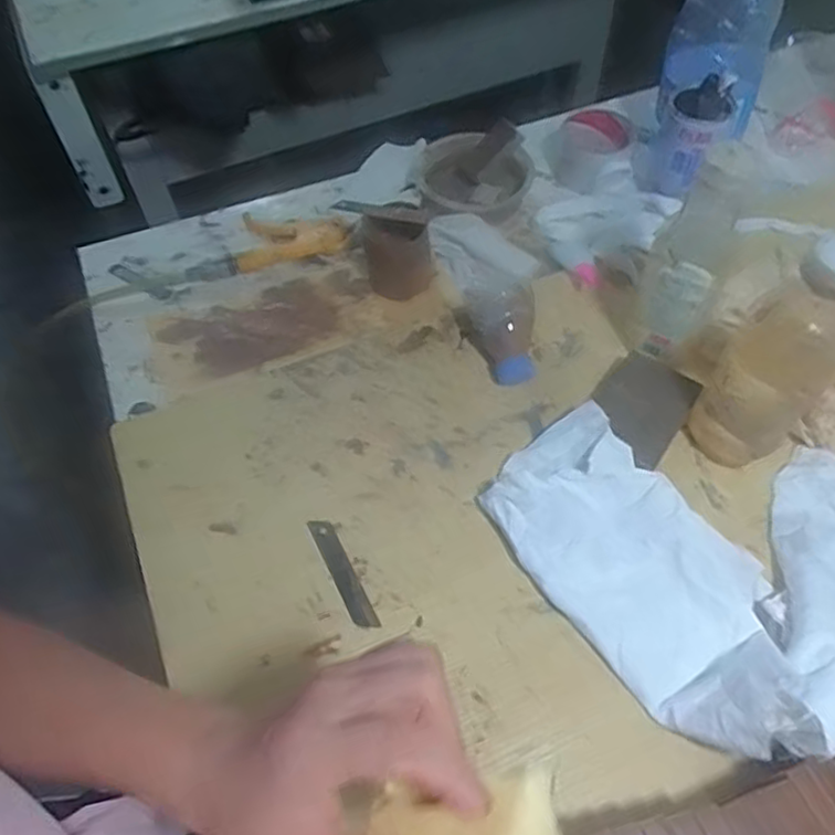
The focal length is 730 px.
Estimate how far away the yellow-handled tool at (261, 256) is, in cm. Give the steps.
Opposite edges: (185, 270), (352, 233)
Real span parallel to the image plane ≈ 17.8 cm
Span in pixels = √((352 - 185)² + (270 - 233)²) = 171 px
Distance from the camera = focal length · real span / span in pixels = 730 · 17.8 / 171 = 76.0 cm
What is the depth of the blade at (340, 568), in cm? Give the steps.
Opposite edges: (317, 521), (369, 628)
Real span parallel to the image plane ≈ 9.2 cm
Span in pixels = √((369 - 317)² + (628 - 521)²) = 119 px
Distance from the camera = focal length · real span / span in pixels = 730 · 9.2 / 119 = 56.4 cm
